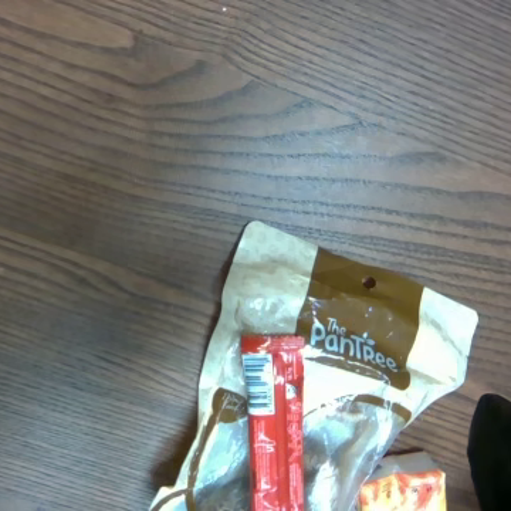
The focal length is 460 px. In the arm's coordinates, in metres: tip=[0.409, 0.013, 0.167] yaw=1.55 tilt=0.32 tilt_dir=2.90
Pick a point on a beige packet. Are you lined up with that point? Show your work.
Beige packet: at (386, 332)
Going straight down, the gripper lands at: (196, 273)
Error right in the image ≈ 0.106 m
Error up in the image ≈ -0.030 m
Image right, in the arm's axes = (cos(yaw), sin(yaw)) = (cos(1.55), sin(1.55)) = (0.021, 1.000)
Image up, in the arm's axes = (-sin(yaw), cos(yaw)) = (-1.000, 0.021)
Move = error right × image right + error up × image up = 0.106 × (0.021, 1.000) + (-0.030) × (-1.000, 0.021) = (0.032, 0.105) m
New position = tip + move = (0.409, 0.013) + (0.032, 0.105) = (0.441, 0.118) m
Distance to move = √(0.032² + 0.105²) = 0.110 m
Lined up (within 0.02 m)? 0.110 ≥ 0.02, so no
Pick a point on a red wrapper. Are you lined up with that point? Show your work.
Red wrapper: at (270, 352)
Going straight down, the gripper lands at: (196, 273)
Error right in the image ≈ 0.038 m
Error up in the image ≈ -0.037 m
Image right, in the arm's axes = (cos(yaw), sin(yaw)) = (cos(1.55), sin(1.55)) = (0.021, 1.000)
Image up, in the arm's axes = (-sin(yaw), cos(yaw)) = (-1.000, 0.021)
Move = error right × image right + error up × image up = 0.038 × (0.021, 1.000) + (-0.037) × (-1.000, 0.021) = (0.038, 0.037) m
New position = tip + move = (0.409, 0.013) + (0.038, 0.037) = (0.447, 0.050) m
Distance to move = √(0.038² + 0.037²) = 0.053 m
Lined up (within 0.02 m)? 0.053 ≥ 0.02, so no
